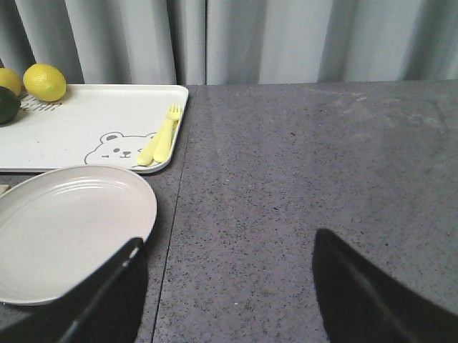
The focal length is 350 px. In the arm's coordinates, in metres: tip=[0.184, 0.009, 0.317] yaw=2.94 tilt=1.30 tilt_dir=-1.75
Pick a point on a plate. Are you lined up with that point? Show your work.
Plate: pixel (67, 218)
Spot straight below the gripper: below the image
Offset right in the image ≈ -0.211 m
Offset up in the image ≈ 0.228 m
Image right, in the arm's axes = (cos(yaw), sin(yaw)) = (cos(2.94), sin(2.94)) = (-0.980, 0.200)
Image up, in the arm's axes = (-sin(yaw), cos(yaw)) = (-0.200, -0.980)
Move = offset right × image right + offset up × image up = -0.211 × (-0.980, 0.200) + 0.228 × (-0.200, -0.980) = (0.161, -0.266) m
New position = tip + move = (0.184, 0.009) + (0.161, -0.266) = (0.345, -0.257) m
Distance to move = √(0.161² + (-0.266)²) = 0.311 m
Lined up (within 0.02 m)? 0.311 ≥ 0.02, so no
